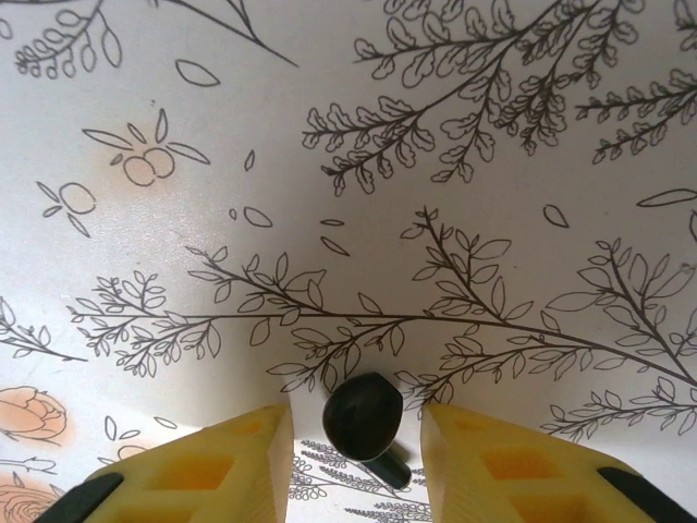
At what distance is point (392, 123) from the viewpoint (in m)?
0.07

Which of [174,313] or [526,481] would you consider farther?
[174,313]

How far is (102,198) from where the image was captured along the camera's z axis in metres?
0.07

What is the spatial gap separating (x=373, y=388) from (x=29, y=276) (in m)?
0.07

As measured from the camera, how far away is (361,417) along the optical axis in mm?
79

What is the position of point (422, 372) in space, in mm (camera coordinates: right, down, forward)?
(14, 23, 86)

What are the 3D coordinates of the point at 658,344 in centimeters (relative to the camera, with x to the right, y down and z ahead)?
(6.0, 1.6, 8.2)

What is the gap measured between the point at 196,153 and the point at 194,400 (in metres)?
0.05

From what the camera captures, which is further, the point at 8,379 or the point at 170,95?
the point at 8,379

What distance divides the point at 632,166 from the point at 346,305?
0.05m

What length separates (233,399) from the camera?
0.299 ft

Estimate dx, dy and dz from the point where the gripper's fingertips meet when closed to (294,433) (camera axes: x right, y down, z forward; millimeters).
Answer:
(-14, 3, 2)

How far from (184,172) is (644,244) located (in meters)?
0.08

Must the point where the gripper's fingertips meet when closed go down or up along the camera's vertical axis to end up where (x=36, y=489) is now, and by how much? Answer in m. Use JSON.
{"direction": "down", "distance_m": 0.022}

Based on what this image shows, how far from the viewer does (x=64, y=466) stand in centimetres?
10.3

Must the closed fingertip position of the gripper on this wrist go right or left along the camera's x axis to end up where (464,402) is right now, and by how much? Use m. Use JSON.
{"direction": "right", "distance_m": 0.023}

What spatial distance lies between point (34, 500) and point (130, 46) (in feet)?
0.38

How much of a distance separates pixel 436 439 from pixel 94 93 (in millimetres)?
82

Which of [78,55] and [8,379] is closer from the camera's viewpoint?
[78,55]

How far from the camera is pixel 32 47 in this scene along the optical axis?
0.202ft

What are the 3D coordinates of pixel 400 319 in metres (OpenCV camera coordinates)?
(0.009, 0.011, 0.081)

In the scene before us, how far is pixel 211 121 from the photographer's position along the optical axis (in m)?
0.07

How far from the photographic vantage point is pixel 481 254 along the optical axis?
0.07 meters

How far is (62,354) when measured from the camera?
8.7cm

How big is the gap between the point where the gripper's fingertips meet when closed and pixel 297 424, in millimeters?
13
